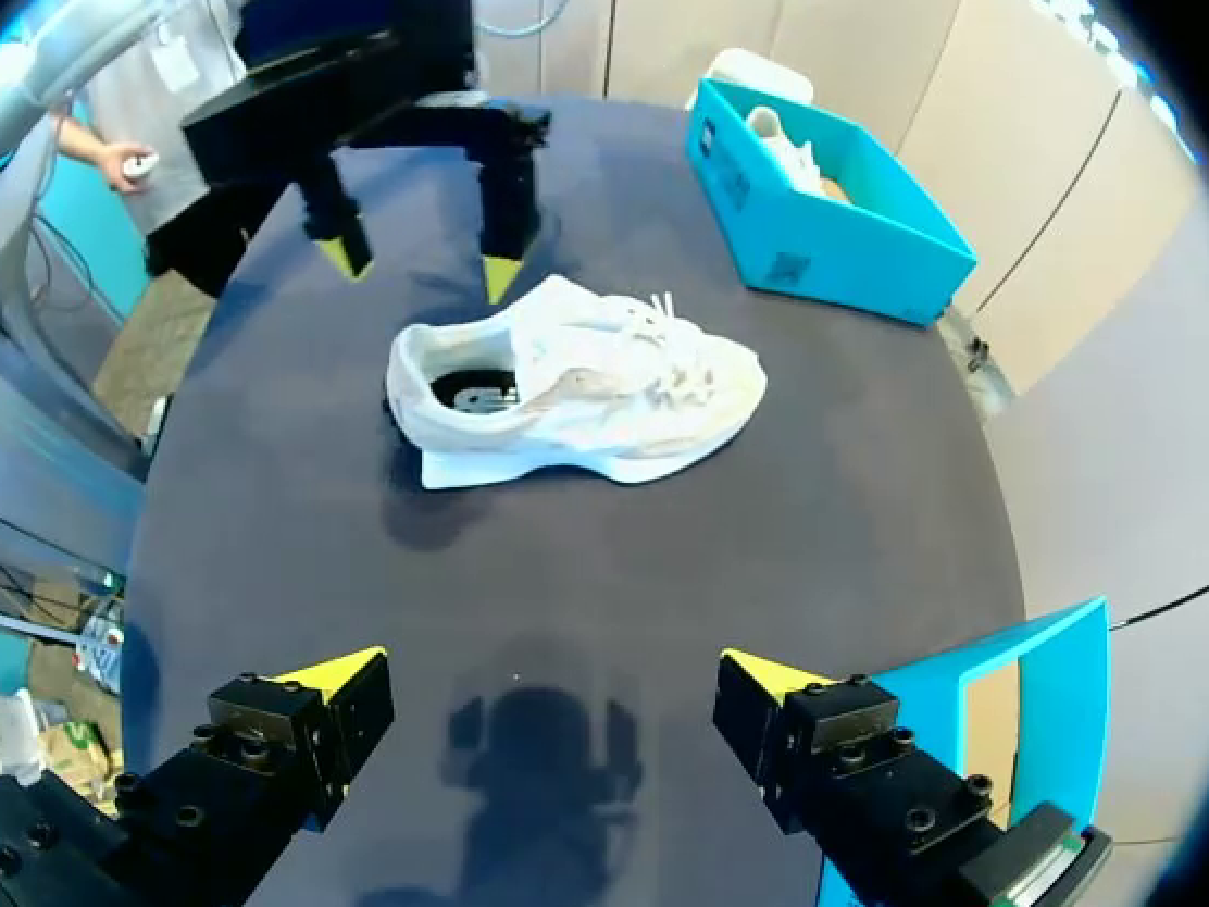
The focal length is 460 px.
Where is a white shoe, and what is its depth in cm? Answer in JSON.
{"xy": [607, 386], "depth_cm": 26.3}
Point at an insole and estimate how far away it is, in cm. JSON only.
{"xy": [472, 390], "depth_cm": 32.7}
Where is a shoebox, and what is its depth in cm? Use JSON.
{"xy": [883, 251], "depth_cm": 35.1}
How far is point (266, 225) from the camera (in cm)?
49.1
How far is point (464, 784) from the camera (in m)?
0.266
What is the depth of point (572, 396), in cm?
26.0
